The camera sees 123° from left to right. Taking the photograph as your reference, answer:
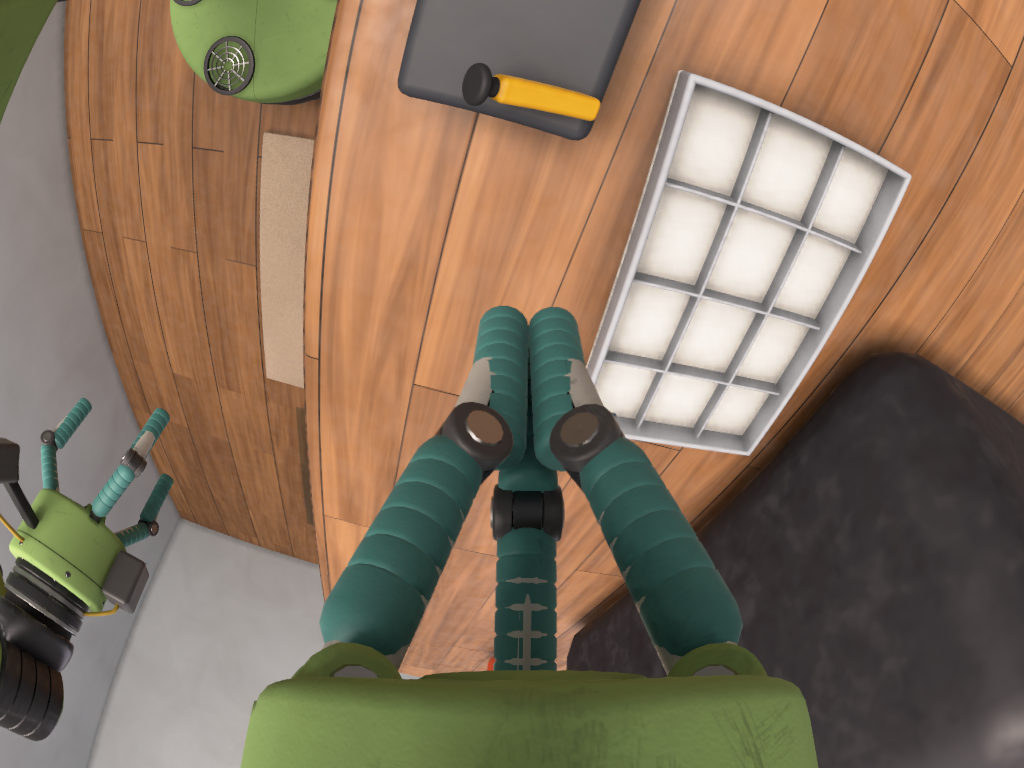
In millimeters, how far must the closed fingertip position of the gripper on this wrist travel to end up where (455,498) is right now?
59

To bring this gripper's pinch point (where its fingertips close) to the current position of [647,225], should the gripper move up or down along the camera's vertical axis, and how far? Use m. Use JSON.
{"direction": "up", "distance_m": 0.135}

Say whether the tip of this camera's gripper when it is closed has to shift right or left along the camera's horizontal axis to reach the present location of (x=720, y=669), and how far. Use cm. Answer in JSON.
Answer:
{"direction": "right", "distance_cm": 2.1}

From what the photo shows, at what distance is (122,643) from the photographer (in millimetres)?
1841

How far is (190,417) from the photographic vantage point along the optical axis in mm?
1872

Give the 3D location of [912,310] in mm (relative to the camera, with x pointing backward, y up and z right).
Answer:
(-468, 96, 526)

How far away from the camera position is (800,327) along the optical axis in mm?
497

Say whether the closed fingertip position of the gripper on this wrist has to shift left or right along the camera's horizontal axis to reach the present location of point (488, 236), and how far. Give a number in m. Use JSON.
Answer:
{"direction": "left", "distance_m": 0.028}

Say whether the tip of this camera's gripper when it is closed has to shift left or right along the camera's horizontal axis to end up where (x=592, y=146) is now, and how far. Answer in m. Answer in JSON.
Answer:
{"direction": "right", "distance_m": 0.069}

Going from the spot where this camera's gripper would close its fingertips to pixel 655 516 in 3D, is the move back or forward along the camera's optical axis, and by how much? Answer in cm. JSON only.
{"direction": "back", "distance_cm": 5.8}

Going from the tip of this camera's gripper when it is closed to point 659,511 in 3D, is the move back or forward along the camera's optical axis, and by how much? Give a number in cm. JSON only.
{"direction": "back", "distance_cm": 5.7}

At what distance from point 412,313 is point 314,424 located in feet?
0.90

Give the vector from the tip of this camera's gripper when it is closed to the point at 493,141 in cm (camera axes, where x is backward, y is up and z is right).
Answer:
(-27.1, 21.6, -2.1)

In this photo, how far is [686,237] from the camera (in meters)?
0.44

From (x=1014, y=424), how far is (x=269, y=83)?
4.826ft

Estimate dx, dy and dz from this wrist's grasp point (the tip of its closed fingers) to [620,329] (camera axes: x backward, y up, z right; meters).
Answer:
(-0.392, 0.054, 0.116)

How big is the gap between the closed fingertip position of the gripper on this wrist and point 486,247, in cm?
37.2

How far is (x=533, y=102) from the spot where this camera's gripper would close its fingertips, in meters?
0.22

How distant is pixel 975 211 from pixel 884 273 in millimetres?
166

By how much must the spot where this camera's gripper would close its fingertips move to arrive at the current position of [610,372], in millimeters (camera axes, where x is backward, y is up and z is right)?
(-434, 7, 113)
